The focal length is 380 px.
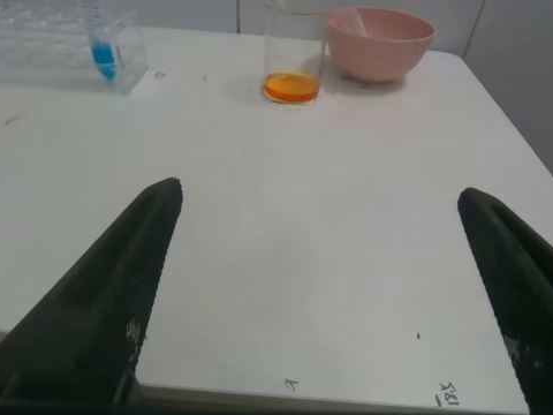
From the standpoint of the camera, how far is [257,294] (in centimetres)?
26.1

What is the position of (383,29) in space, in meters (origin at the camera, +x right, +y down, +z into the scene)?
(0.162, -0.269, 0.561)

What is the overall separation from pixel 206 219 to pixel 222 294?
0.077 m

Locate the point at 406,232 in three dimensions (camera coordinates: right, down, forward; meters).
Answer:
(0.109, 0.021, 0.312)

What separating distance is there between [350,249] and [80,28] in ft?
1.329

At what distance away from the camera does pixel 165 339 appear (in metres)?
0.234

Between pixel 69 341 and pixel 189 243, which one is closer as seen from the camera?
pixel 69 341

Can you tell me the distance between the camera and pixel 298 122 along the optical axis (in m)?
0.438

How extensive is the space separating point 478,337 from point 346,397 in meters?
0.102

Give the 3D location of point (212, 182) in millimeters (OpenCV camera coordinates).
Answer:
(-59, -23, 349)

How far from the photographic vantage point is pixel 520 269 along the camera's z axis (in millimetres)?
84

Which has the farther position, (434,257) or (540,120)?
(540,120)

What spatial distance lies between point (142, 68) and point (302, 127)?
246mm

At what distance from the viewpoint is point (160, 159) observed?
1.221 feet

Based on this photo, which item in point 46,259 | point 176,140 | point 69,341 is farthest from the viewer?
point 176,140

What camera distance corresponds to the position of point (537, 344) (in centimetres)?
7.8

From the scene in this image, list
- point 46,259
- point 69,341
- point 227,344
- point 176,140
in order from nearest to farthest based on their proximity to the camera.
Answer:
point 69,341 < point 227,344 < point 46,259 < point 176,140

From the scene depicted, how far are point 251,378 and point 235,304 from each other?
2.04 inches

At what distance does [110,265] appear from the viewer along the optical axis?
8.3cm

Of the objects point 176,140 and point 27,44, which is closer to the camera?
point 176,140

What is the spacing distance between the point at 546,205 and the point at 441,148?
0.387 ft

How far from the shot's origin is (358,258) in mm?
288

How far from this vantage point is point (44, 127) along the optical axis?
1.342 ft
